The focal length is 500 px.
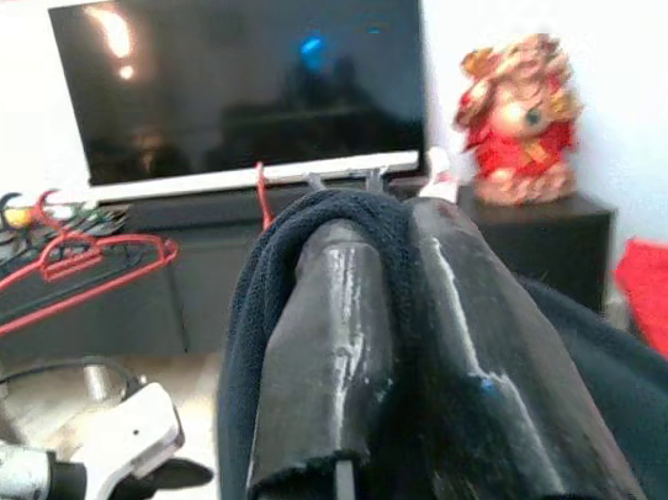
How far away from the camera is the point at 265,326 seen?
0.091m

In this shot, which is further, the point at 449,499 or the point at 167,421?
the point at 167,421

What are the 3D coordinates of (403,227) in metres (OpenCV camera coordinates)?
(0.011, -0.004, 0.082)

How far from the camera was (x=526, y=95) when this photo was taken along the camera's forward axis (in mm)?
1219

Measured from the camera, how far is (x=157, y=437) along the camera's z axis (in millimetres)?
298

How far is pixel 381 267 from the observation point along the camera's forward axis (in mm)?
72

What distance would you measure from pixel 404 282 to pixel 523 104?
1.273m

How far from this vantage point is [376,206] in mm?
86

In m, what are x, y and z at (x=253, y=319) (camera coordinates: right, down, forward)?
(-0.015, 0.013, 0.092)

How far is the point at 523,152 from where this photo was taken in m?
1.247

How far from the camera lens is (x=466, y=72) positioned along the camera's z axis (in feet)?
4.263

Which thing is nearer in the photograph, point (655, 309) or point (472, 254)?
point (472, 254)

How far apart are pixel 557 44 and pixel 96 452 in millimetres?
1368

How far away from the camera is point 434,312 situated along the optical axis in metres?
0.063

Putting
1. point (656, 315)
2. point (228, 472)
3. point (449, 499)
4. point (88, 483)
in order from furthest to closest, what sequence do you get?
point (656, 315)
point (88, 483)
point (228, 472)
point (449, 499)

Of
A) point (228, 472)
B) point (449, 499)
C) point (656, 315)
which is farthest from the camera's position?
point (656, 315)

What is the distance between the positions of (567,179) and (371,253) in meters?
1.326

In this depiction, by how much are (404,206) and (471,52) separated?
1.335m

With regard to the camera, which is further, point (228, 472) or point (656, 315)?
point (656, 315)

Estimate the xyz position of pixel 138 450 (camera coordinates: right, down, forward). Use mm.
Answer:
(-116, 119, 295)

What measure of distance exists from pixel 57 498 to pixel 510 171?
1180 mm

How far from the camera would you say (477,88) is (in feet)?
3.982

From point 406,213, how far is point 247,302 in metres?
0.034
